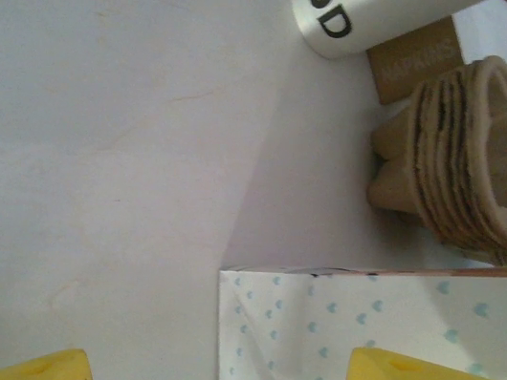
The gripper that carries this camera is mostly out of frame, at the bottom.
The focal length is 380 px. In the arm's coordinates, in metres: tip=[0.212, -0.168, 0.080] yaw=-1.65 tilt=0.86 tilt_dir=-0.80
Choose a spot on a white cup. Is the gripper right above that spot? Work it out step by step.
White cup: pixel (365, 22)
Where the gripper would land: (117, 339)
Gap right in the picture: about 0.120 m
Gap up in the picture: about 0.164 m
Picture right, in the arm's axes = (cos(yaw), sin(yaw)) = (cos(-1.65), sin(-1.65)) = (-0.079, -0.997)
Picture up, in the arm's axes = (-sin(yaw), cos(yaw)) = (0.997, -0.079)
Move = gap right * picture right + gap up * picture up = 0.120 * (-0.079, -0.997) + 0.164 * (0.997, -0.079) = (0.154, -0.133) m
Target = tip + move = (0.212, -0.168) + (0.154, -0.133) = (0.366, -0.301) m
Distance to move = sqrt(0.154^2 + (-0.133)^2) = 0.203 m
Lined up (within 0.02 m)? 0.203 >= 0.02, so no
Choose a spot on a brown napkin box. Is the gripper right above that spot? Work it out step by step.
Brown napkin box: pixel (413, 61)
Where the gripper would land: (117, 339)
Gap right in the picture: about 0.188 m
Gap up in the picture: about 0.168 m
Picture right, in the arm's axes = (cos(yaw), sin(yaw)) = (cos(-1.65), sin(-1.65)) = (-0.079, -0.997)
Picture up, in the arm's axes = (-sin(yaw), cos(yaw)) = (0.997, -0.079)
Move = gap right * picture right + gap up * picture up = 0.188 * (-0.079, -0.997) + 0.168 * (0.997, -0.079) = (0.153, -0.201) m
Target = tip + move = (0.212, -0.168) + (0.153, -0.201) = (0.365, -0.369) m
Distance to move = sqrt(0.153^2 + (-0.201)^2) = 0.253 m
Lined up (within 0.02 m)? 0.253 >= 0.02, so no
